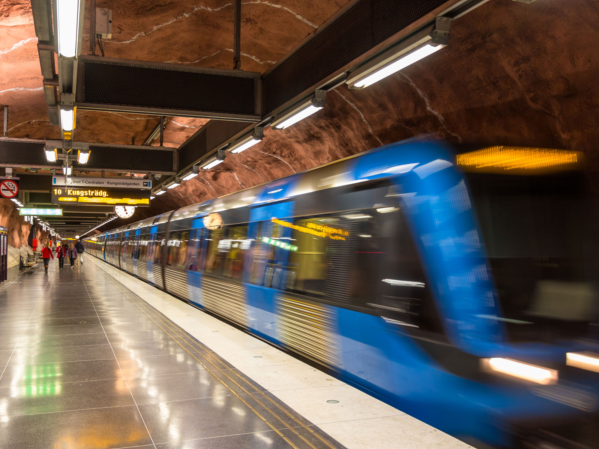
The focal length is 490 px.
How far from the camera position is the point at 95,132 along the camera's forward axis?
42.8ft

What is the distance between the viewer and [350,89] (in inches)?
323

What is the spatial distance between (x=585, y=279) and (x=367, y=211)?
2.00 metres

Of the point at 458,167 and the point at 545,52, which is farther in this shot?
the point at 545,52

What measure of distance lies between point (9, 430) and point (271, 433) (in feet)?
6.87

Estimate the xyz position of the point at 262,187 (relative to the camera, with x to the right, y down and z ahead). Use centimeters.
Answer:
(-64, -63, 818)

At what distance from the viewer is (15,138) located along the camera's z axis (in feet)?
32.6

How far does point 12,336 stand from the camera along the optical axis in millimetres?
7658

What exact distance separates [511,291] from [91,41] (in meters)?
5.34

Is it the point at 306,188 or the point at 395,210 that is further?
the point at 306,188

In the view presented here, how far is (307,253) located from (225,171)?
10.7m

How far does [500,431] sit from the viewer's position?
11.3 feet

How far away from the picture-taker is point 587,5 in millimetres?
4624

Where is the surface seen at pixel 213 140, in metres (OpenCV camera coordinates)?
(-1.69, -1.63, 9.40)

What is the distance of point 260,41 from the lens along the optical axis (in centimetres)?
730

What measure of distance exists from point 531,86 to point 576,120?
0.62 metres

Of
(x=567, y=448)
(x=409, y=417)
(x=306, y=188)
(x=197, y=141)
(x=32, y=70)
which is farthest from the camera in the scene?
(x=197, y=141)

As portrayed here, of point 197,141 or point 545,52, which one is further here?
point 197,141

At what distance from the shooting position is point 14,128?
11.9 metres

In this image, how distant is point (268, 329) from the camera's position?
23.8ft

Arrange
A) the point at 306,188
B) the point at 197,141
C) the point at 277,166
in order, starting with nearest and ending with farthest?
the point at 306,188 < the point at 197,141 < the point at 277,166

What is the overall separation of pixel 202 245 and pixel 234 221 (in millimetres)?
2403

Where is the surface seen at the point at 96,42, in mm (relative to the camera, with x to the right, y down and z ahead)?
(-3037, -2726, 7129)
